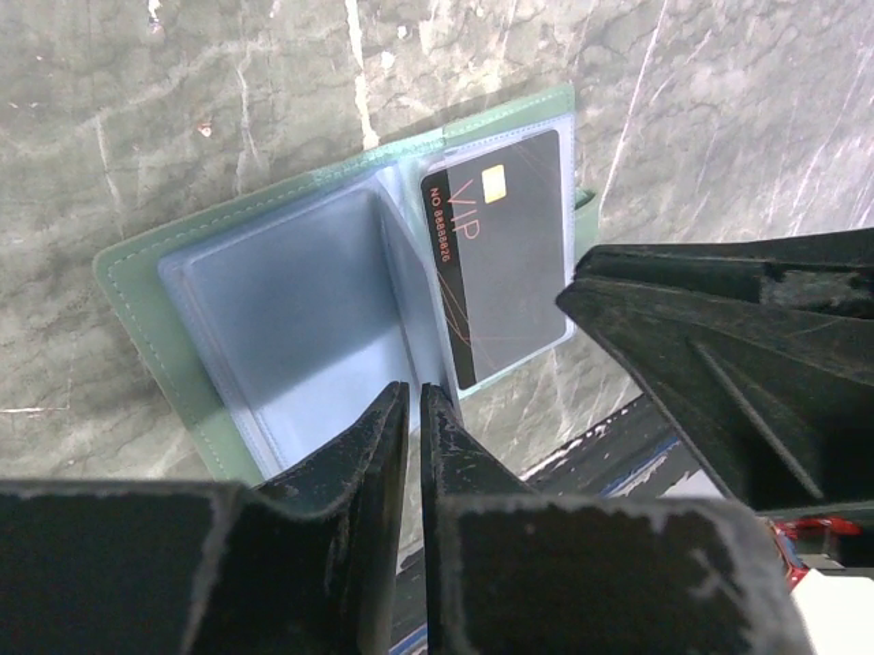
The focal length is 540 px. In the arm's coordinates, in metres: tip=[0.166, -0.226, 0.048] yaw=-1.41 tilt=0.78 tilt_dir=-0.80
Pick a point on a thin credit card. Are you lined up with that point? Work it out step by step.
Thin credit card: at (493, 205)
Going straight down, the gripper lands at: (377, 354)
Offset right in the picture ≈ 0.044 m
Offset up in the picture ≈ 0.042 m
Picture right, in the arm's axes = (cos(yaw), sin(yaw)) = (cos(-1.41), sin(-1.41)) = (0.160, -0.987)
Picture up, in the arm's axes = (-sin(yaw), cos(yaw)) = (0.987, 0.160)
Move = offset right * picture right + offset up * picture up = 0.044 * (0.160, -0.987) + 0.042 * (0.987, 0.160) = (0.048, -0.037) m
Target = tip + move = (0.166, -0.226) + (0.048, -0.037) = (0.214, -0.263) m
Length of the move = sqrt(0.048^2 + (-0.037)^2) = 0.061 m
Lined up (within 0.02 m)? 0.061 >= 0.02, so no
